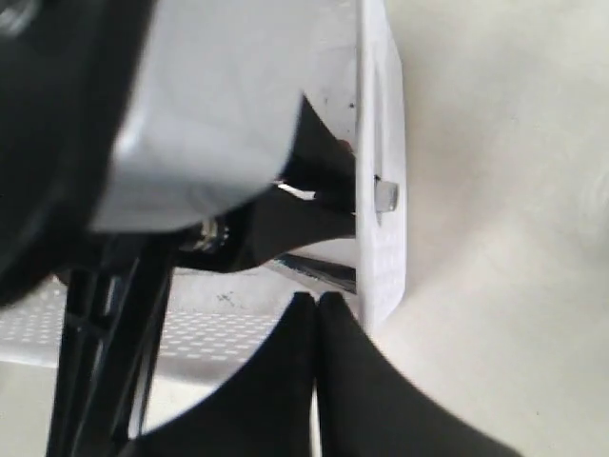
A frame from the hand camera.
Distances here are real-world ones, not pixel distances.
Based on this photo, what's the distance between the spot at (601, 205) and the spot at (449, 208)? 0.058 metres
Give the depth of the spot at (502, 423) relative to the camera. 0.201 metres
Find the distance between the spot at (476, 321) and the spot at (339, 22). 0.155 metres
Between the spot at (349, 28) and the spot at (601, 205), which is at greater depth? the spot at (349, 28)
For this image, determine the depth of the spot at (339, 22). 0.234 metres
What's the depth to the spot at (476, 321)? 0.206 metres
